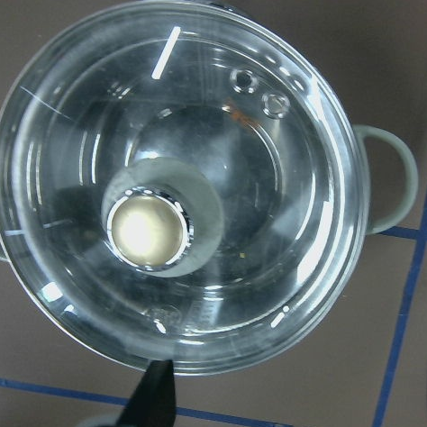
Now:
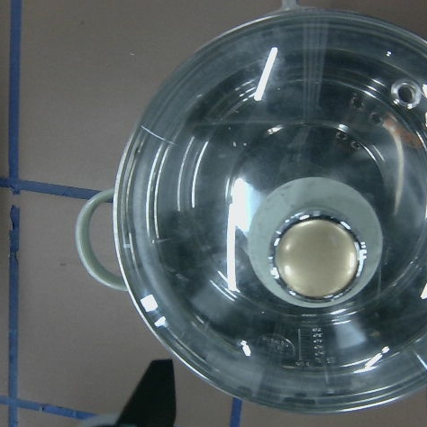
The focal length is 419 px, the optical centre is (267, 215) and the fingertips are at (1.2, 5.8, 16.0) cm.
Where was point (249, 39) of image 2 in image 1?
[106, 24]
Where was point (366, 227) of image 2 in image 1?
[206, 204]
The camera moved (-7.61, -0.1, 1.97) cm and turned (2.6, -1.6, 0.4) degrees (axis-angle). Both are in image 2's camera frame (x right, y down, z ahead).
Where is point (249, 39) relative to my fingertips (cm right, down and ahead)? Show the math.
Match in image 1: (106, 24)
Lens distortion: small
With the camera's turn undone = (106, 24) rotated by (-2.6, 1.6, -0.4) degrees = (121, 49)
Shift in x = 121 - 249 = -128 px
Pixels from centre = 121 - 267 = -146 px
Depth = (focal length * move right - pixels from centre * move ahead) / shift = (419 * (-7.61) - (-146) * 1.97) / (-128) = (-3188.59 - (-287.62)) / (-128) = -2900.97 / (-128) = 22.7 cm
Right of the camera = (x - centre x) * depth / focal length = (249 - 267) * 22.7 / 419 = -1.0 cm
Down from the camera = (y - centre y) * depth / focal length = (39 - 215) * 22.7 / 419 = -9.5 cm
Offset = (right, down, depth) - fingertips = (-1.0, -9.5, 22.7) - (1.2, 5.8, 16.0) = (-2.2, -15.3, 6.7) cm
Between the fingers? no
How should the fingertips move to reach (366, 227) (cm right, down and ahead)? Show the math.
Match in image 1: (206, 204)
Lens distortion: small
With the camera's turn undone = (206, 204) rotated by (-2.6, 1.6, -0.4) degrees = (218, 223)
Shift in x = 218 - 366 = -148 px
Pixels from centre = 218 - 267 = -49 px
Depth = (focal length * move right - pixels from centre * move ahead) / shift = (419 * (-7.61) - (-49) * 1.97) / (-148) = (-3188.59 - (-96.53)) / (-148) = -3092.06 / (-148) = 20.9 cm
Right of the camera = (x - centre x) * depth / focal length = (366 - 267) * 20.9 / 419 = 4.9 cm
Down from the camera = (y - centre y) * depth / focal length = (227 - 215) * 20.9 / 419 = 0.6 cm
Offset = (right, down, depth) - fingertips = (4.9, 0.6, 20.9) - (1.2, 5.8, 16.0) = (3.7, -5.2, 4.9) cm
Between the fingers? no
